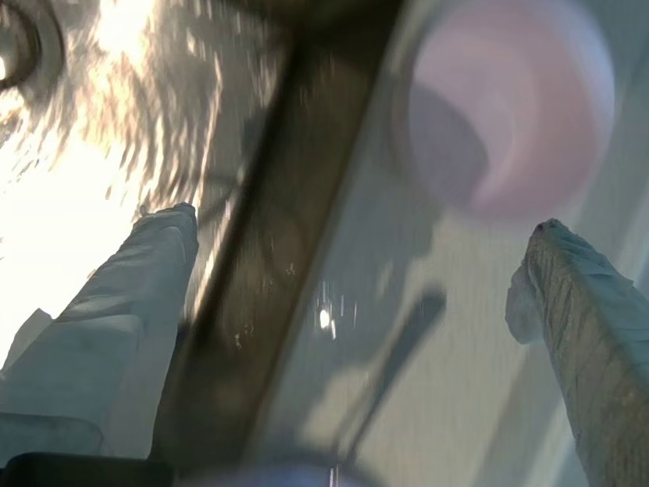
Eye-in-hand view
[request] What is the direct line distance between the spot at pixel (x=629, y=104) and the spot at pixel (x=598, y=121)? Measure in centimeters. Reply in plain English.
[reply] I'd say 4.3 cm.
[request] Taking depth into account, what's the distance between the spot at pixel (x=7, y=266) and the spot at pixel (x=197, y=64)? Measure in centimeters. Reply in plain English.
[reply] Somewhere around 24.7 cm.
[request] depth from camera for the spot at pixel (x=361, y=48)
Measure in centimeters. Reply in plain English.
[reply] Around 32.3 cm.
